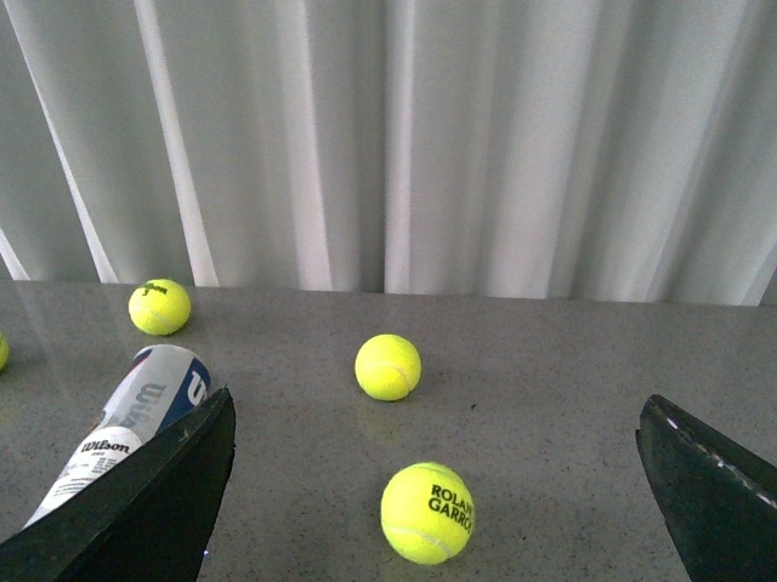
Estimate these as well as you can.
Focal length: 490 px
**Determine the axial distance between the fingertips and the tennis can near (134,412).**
21.3 centimetres

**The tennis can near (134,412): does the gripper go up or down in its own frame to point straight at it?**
Down

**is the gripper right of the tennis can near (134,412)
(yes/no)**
Yes

